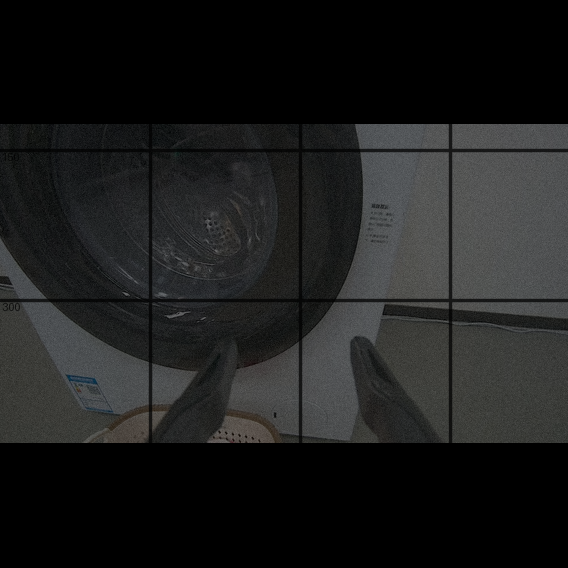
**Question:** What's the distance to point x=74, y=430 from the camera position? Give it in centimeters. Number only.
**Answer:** 61.5

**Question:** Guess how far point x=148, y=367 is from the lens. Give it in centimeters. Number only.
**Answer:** 54.2

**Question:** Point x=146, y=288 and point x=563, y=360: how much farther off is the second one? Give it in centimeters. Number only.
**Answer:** 37.1

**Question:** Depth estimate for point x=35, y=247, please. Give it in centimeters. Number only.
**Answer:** 41.7

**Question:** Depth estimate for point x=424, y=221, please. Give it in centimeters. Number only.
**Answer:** 88.3

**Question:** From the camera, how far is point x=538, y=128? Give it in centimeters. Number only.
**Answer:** 74.5

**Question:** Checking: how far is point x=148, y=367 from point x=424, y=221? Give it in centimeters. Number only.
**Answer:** 84.2

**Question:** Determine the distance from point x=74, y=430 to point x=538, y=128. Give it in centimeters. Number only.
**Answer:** 135.3

